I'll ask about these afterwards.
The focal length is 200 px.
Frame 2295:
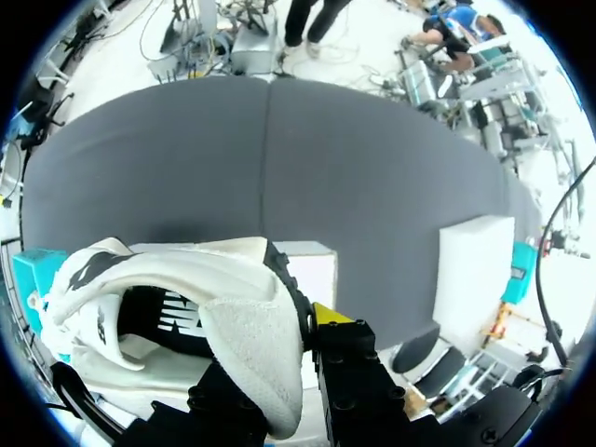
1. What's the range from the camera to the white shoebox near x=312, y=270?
Roughly 27.9 centimetres.
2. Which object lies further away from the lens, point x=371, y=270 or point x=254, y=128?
Point x=371, y=270.
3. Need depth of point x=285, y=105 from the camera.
Roughly 34.1 centimetres.
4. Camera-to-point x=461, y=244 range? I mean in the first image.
Roughly 39.7 centimetres.
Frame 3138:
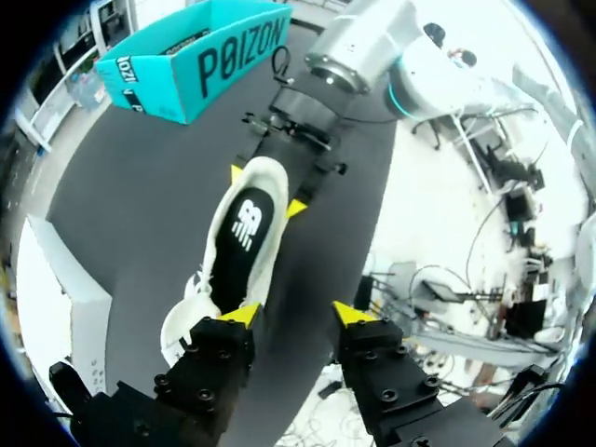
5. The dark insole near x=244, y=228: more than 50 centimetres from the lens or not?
No.
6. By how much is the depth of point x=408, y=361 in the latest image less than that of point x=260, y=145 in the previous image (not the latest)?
28.0 centimetres.
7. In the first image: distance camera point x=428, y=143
Roughly 42.3 centimetres.
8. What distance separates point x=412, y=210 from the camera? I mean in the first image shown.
Roughly 42.4 centimetres.
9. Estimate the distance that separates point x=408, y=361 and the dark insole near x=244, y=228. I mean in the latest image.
Roughly 22.4 centimetres.
